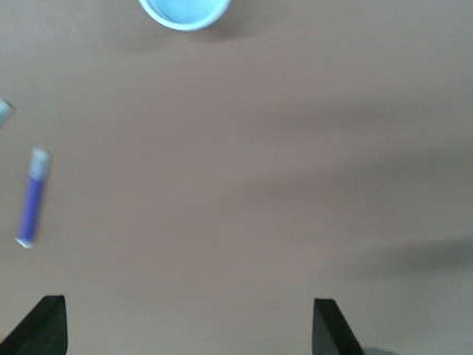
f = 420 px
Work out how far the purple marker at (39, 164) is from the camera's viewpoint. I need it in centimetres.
52.6 cm
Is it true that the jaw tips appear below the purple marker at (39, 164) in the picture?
yes
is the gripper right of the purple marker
yes
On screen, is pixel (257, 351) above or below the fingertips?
below
